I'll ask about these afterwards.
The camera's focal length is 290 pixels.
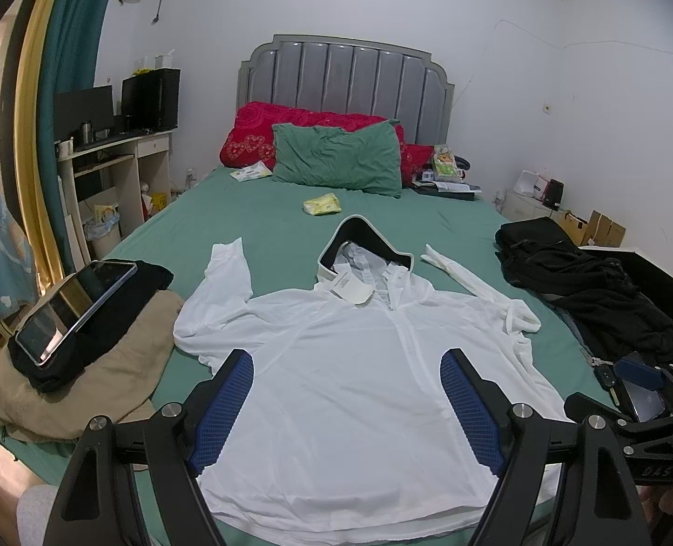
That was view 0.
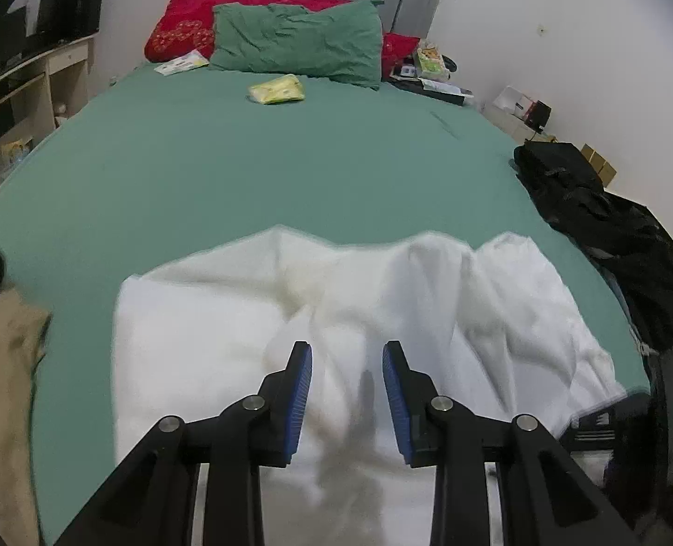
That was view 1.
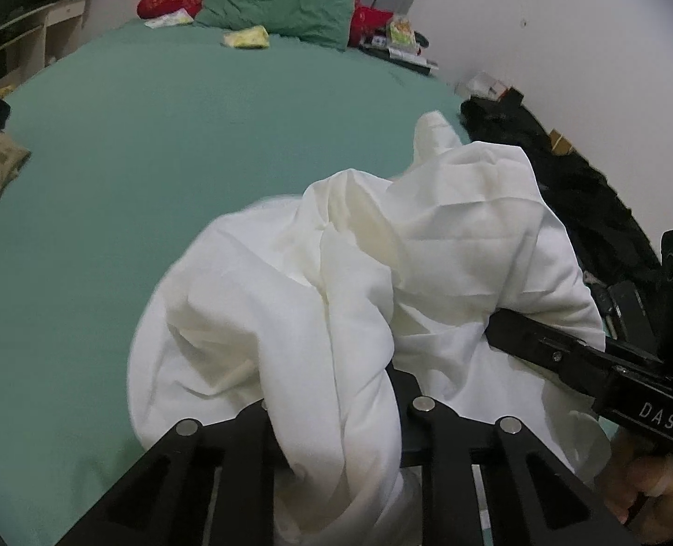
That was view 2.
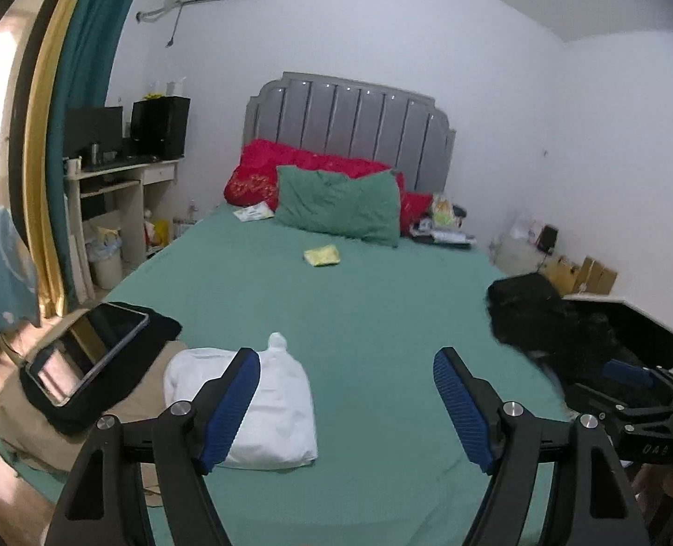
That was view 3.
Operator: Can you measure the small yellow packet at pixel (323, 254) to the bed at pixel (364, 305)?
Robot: 0.30 metres
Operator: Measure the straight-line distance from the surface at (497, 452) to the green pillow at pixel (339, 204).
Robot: 1.33 metres
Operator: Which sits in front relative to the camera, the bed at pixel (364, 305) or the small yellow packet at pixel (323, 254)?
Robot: the bed
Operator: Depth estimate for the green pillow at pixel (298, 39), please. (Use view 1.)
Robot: 0.72 metres
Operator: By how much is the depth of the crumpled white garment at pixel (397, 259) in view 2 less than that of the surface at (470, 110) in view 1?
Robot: 0.91 metres
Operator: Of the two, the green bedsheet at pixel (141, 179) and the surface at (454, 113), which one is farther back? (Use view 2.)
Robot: the surface at (454, 113)
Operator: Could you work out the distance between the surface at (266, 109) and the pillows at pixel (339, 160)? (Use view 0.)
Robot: 0.67 metres
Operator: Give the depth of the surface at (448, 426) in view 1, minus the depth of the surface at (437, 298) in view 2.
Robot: -0.03 metres
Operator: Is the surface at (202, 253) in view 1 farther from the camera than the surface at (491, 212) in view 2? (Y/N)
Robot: Y
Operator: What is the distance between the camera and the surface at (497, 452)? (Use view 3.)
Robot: 0.06 metres
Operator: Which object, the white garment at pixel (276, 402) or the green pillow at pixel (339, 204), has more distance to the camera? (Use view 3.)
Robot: the green pillow
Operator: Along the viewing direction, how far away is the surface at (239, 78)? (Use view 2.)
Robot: 0.38 metres
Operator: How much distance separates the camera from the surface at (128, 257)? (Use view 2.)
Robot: 0.15 metres
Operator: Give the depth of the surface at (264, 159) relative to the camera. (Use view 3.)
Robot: 1.54 metres
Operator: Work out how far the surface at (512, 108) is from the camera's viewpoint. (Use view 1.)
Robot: 1.68 metres
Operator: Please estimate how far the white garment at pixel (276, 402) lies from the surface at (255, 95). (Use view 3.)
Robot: 1.97 metres
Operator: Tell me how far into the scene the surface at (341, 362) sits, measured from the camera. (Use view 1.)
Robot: 0.16 metres
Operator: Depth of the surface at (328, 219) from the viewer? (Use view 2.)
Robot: 0.11 metres
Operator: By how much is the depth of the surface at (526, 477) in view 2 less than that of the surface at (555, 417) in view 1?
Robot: 0.13 metres
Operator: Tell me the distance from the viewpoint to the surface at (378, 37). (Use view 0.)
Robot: 1.45 metres
